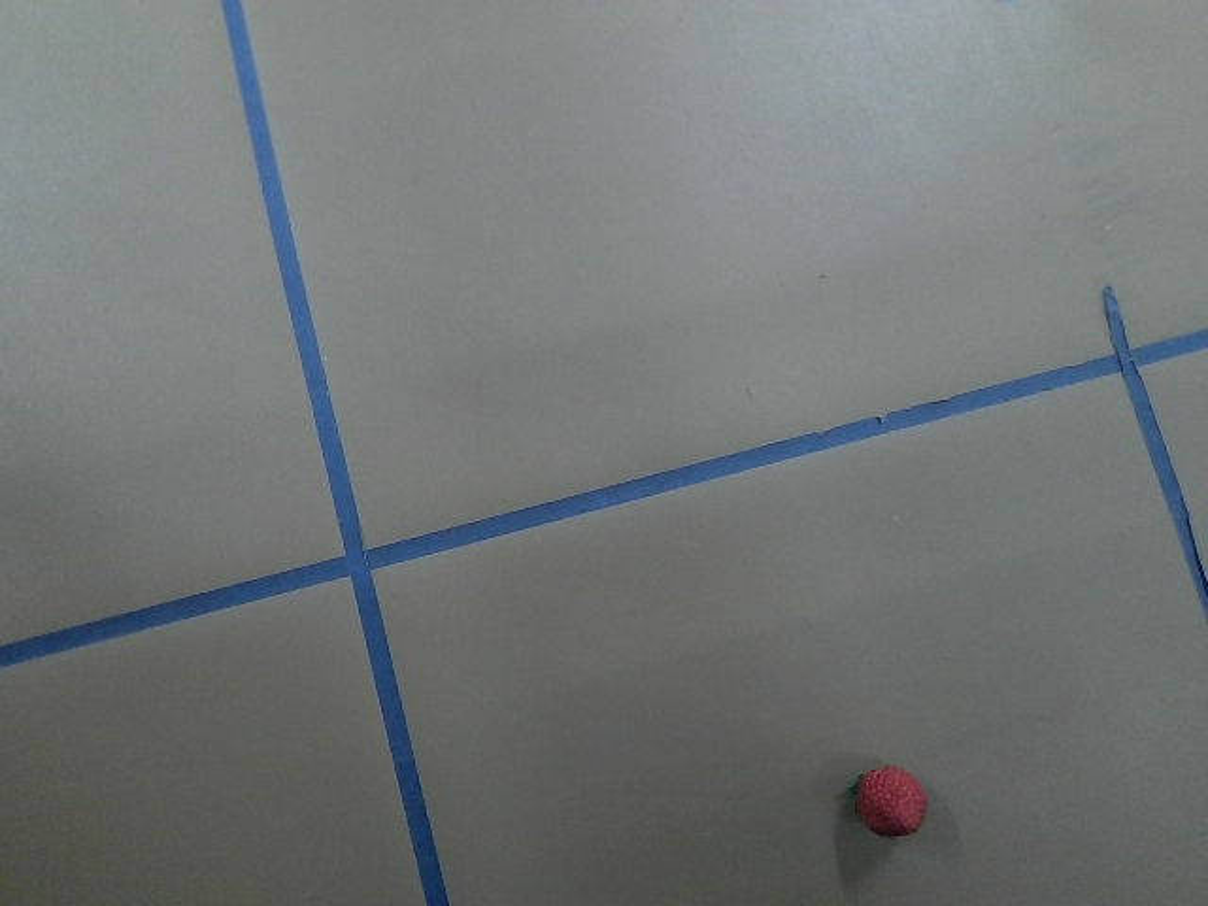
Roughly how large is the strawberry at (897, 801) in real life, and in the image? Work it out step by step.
Actual span: about 3.1 cm
Edge pixels: (855, 801), (927, 801)
Span in the image = 927 - 855 = 72 px
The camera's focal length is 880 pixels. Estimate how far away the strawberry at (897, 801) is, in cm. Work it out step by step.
Depth = focal length * actual span / span in the image = 880 * 3.1 / 72 = 37.9 cm
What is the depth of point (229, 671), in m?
0.41
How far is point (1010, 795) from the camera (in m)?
0.42
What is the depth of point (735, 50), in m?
0.47
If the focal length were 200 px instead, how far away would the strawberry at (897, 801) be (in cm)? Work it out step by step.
Depth = focal length * actual span / span in the image = 200 * 3.1 / 72 = 8.6 cm
